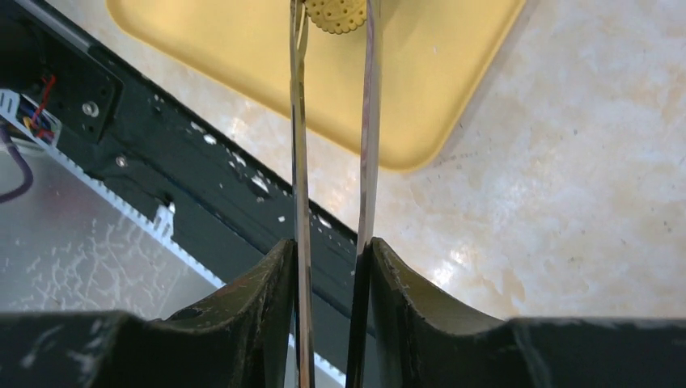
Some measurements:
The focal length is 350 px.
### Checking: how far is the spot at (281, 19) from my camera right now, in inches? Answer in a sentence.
The estimated depth of the spot at (281, 19) from the camera is 10.4 in.

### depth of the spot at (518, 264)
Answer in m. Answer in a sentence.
Measured from the camera, the spot at (518, 264) is 0.266 m away.

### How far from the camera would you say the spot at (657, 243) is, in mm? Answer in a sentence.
The estimated depth of the spot at (657, 243) from the camera is 237 mm.

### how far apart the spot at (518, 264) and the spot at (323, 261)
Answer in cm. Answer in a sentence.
The Euclidean distance from the spot at (518, 264) to the spot at (323, 261) measures 15.6 cm.

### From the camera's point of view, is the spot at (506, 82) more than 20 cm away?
yes

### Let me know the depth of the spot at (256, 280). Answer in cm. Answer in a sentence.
In this image, the depth of the spot at (256, 280) is roughly 9.6 cm.

